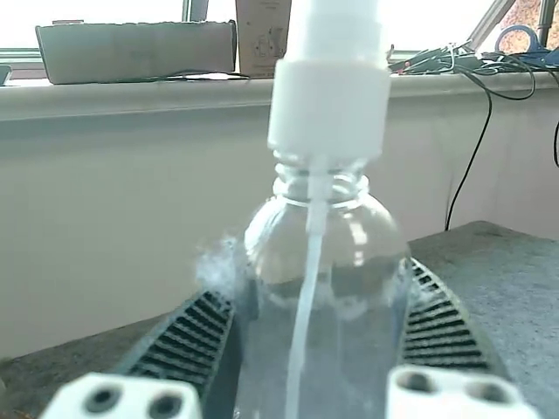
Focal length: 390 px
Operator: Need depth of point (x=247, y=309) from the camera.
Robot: 10.6 centimetres.
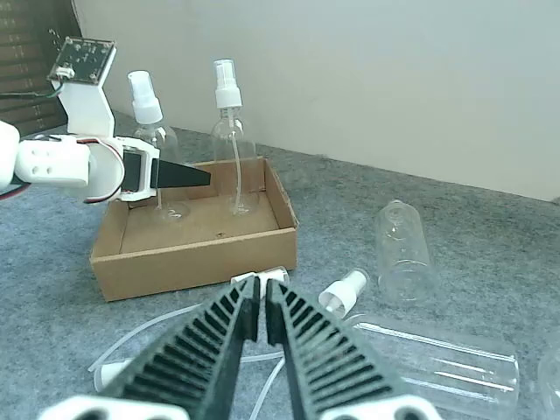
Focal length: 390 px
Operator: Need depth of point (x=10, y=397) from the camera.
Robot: 23.4 centimetres.
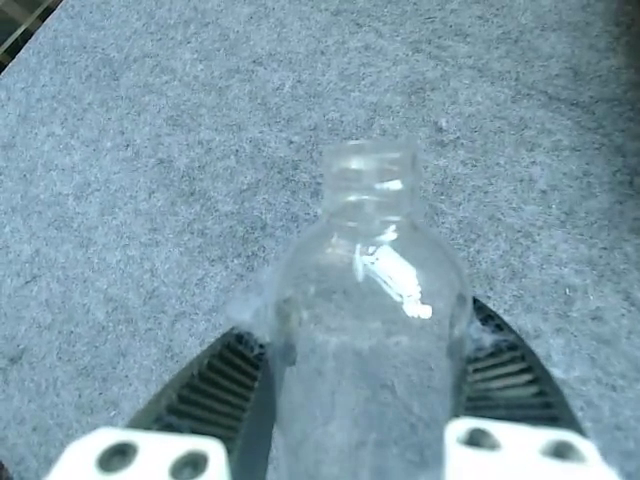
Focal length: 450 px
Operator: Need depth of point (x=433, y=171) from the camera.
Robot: 21.2 centimetres.
